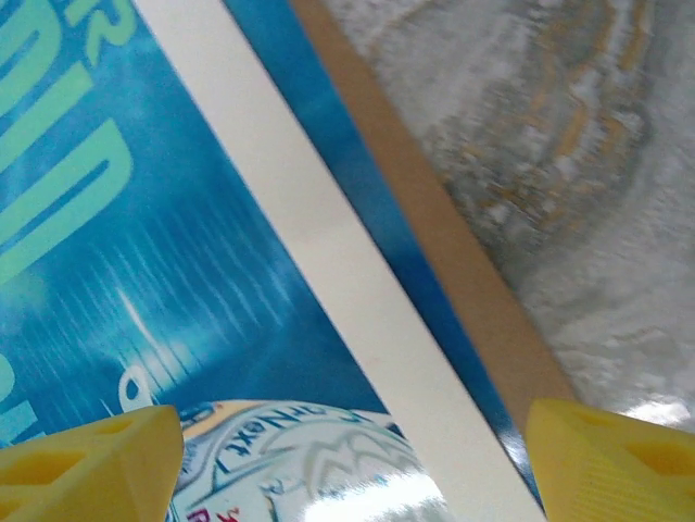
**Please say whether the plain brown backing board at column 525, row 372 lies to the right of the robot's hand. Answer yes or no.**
yes

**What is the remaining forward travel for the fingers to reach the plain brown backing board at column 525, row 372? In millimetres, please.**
25mm

